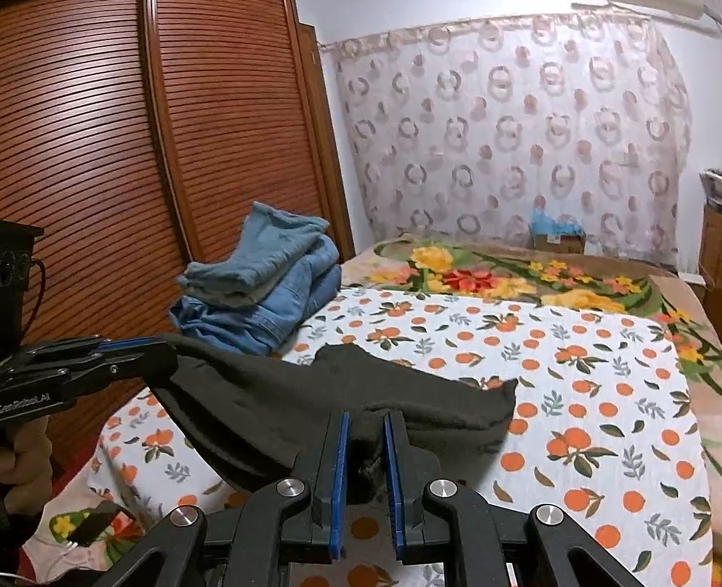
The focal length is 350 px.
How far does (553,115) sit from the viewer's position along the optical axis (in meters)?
1.577

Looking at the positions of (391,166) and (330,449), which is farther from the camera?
(391,166)

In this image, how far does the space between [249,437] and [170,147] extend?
1016 millimetres

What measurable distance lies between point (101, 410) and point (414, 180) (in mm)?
2090

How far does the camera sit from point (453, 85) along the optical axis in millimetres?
1796

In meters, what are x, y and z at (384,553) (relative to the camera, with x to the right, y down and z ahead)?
(0.016, 0.176, 0.190)

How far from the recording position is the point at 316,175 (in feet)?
4.773

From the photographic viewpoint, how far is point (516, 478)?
22.4 cm

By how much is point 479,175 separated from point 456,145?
23.5 cm

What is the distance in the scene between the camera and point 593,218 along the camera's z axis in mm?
1675

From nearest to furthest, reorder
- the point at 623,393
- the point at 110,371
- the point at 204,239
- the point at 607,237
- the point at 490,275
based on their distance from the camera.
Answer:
the point at 110,371, the point at 623,393, the point at 204,239, the point at 490,275, the point at 607,237

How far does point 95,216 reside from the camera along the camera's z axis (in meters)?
0.704

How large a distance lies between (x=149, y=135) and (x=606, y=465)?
3.846ft

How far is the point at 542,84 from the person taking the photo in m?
1.528

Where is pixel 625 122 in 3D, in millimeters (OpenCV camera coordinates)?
(1432, -1002, 1343)

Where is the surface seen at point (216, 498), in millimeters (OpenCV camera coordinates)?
(-129, 177, 251)

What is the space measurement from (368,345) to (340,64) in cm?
231.0

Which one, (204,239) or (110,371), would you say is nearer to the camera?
(110,371)

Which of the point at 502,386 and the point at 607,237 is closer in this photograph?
the point at 502,386

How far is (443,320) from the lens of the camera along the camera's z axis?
46.4 centimetres

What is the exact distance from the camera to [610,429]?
237mm

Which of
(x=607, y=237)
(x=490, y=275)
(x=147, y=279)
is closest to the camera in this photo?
(x=147, y=279)

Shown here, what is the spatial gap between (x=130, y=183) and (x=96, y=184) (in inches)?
4.16
